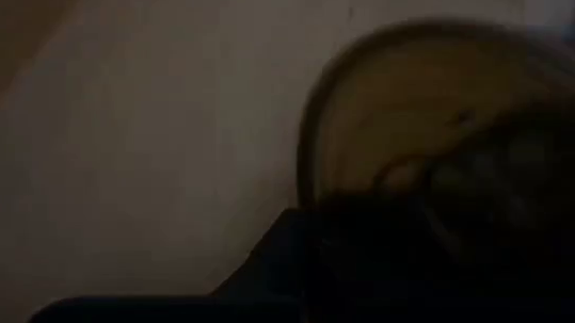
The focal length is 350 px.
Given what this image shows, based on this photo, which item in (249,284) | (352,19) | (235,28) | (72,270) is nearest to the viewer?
(249,284)

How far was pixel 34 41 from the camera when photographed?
0.372 feet

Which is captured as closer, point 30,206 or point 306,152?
point 30,206

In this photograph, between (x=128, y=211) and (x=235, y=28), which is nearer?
(x=128, y=211)

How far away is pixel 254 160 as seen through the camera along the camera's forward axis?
12.4 cm

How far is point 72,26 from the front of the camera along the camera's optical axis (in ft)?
0.394

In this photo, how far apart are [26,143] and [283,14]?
4.47 inches

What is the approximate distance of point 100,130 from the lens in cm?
11.0

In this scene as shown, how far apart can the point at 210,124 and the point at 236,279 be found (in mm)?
73

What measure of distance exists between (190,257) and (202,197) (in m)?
0.019

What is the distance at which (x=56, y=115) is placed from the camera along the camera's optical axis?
4.19 inches

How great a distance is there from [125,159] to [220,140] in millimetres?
32

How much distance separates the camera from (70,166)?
0.335ft

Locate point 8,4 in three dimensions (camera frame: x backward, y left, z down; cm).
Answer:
(-11.5, 9.6, -5.4)

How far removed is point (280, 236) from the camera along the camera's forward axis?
0.084 metres

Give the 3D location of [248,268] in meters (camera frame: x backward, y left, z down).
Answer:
(-0.067, 0.008, 0.021)

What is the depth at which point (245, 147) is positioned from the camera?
0.125 metres

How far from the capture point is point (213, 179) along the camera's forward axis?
116 mm

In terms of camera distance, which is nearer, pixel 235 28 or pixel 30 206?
pixel 30 206

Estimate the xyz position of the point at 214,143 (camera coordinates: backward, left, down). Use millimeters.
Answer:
(-122, 26, -6)

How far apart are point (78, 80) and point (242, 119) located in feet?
0.187

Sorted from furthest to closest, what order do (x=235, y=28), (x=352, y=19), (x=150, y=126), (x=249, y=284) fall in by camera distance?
1. (x=352, y=19)
2. (x=235, y=28)
3. (x=150, y=126)
4. (x=249, y=284)

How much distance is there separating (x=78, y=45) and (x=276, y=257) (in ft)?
0.342
